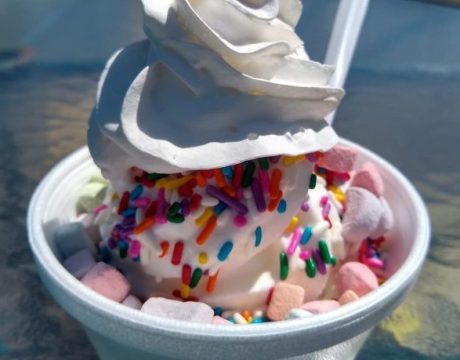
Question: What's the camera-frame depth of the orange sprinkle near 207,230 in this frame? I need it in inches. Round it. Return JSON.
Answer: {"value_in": 8}

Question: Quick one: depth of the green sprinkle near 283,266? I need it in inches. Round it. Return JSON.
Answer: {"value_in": 9}

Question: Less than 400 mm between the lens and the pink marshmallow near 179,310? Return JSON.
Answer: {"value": true}

